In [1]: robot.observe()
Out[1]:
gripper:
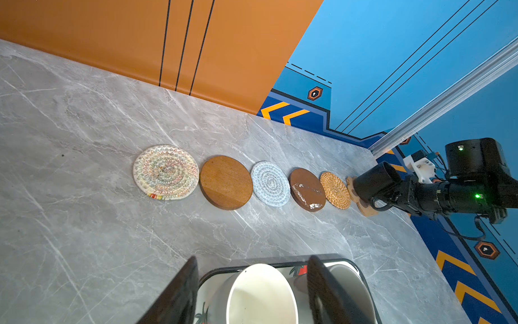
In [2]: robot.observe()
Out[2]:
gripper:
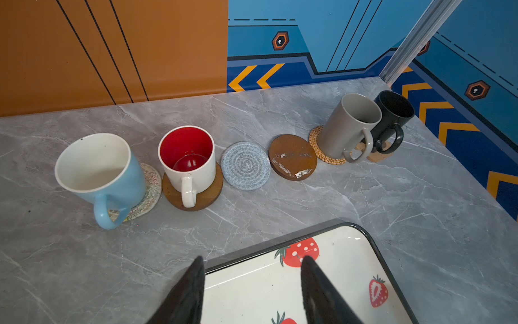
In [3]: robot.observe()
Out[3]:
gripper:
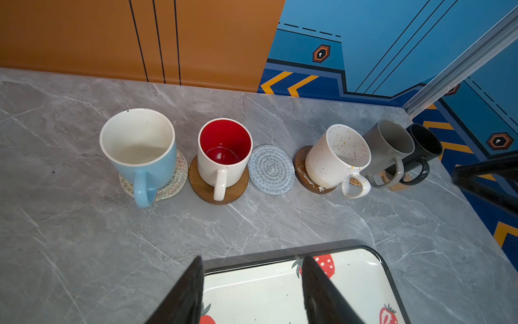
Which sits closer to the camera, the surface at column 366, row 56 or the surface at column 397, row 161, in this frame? the surface at column 397, row 161
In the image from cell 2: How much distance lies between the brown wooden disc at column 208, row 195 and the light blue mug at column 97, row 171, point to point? 17.1 centimeters
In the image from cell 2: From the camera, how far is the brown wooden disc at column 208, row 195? 34.3 centimeters
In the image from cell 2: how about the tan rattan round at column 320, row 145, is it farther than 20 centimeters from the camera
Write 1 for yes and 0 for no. 1
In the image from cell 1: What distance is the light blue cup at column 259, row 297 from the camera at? 26.1 centimeters
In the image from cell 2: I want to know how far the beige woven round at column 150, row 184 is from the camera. 34.2 centimeters
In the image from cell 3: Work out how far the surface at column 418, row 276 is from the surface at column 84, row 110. 70.5 centimeters
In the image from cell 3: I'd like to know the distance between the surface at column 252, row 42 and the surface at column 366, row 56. 31.8 centimeters
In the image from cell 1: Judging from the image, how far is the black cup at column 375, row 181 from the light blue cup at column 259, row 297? 43.5 centimeters
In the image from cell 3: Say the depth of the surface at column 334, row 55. 48.8 centimeters
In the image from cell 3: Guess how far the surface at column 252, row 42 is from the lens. 42.0 centimeters
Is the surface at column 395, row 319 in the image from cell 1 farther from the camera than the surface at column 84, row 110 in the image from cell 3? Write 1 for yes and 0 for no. 1
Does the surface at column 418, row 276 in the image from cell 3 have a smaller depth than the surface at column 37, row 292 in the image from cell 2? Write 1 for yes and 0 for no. 0
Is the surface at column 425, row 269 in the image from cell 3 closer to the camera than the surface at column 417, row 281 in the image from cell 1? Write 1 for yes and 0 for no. 1
